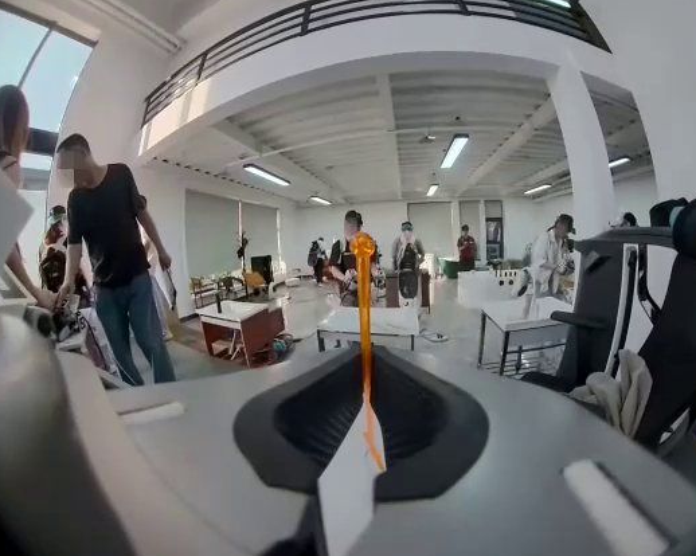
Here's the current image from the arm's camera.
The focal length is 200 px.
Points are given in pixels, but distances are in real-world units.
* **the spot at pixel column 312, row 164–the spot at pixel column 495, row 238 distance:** 4.48 meters
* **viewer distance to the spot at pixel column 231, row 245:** 4.67 meters
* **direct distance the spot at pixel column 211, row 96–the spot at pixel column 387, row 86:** 1.68 meters
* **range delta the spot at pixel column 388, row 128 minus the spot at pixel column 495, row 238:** -2.09 meters
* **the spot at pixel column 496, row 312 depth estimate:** 1.32 meters
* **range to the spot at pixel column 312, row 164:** 3.53 meters
